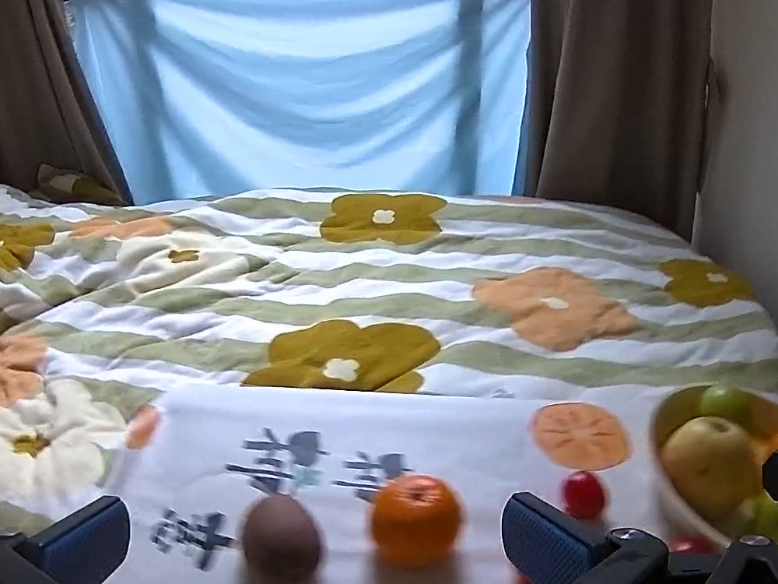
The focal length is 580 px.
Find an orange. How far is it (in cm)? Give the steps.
Pixel: (418, 515)
Edges: (408, 566), (423, 475)
Apparent size = √((423 − 408)² + (566 − 475)²) = 92 px
Physical size ≈ 5.6 cm
Distance from the camera = focal length × physical size ÷ apparent size = 580 × 5.6 ÷ 92 = 35.3 cm
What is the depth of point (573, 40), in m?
1.192
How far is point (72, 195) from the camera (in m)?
1.563
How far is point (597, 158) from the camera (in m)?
1.379
